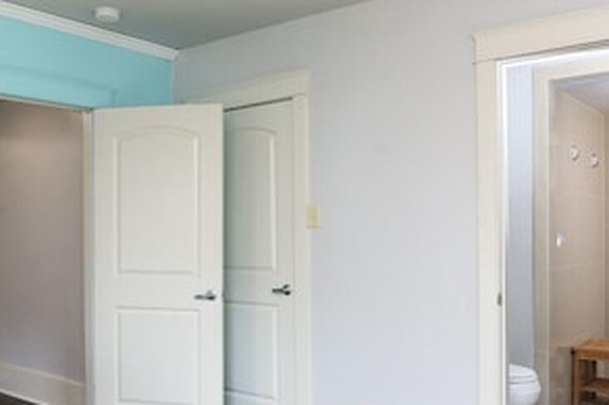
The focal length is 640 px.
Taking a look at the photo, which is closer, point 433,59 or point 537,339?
point 433,59

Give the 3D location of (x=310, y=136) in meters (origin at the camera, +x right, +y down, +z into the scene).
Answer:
(0.03, -0.36, 3.54)

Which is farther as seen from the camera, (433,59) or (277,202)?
(277,202)

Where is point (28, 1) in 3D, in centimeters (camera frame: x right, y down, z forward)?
(-143, -103, 336)

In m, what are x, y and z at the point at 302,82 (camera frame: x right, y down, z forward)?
(-0.01, -0.66, 3.58)

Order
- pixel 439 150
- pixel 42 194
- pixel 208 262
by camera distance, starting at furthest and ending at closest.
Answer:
pixel 42 194
pixel 208 262
pixel 439 150

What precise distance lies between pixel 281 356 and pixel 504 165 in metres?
1.65

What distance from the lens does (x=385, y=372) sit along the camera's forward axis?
3.18m

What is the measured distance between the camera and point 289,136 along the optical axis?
3667mm

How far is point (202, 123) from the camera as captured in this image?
3694 mm

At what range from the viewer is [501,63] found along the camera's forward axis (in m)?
2.92

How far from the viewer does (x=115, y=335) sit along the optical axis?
3.75 meters

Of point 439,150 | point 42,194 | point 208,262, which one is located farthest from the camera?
point 42,194

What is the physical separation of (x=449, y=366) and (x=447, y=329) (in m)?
0.18

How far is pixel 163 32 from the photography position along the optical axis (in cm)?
388

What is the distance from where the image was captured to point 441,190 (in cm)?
305

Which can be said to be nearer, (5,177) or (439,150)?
(439,150)

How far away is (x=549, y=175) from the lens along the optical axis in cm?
416

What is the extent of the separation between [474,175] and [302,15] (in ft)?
4.49

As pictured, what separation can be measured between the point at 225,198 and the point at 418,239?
54.0 inches

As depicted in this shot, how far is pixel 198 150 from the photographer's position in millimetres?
3690

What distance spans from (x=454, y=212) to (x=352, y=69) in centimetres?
96

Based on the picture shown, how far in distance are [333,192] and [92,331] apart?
172 centimetres
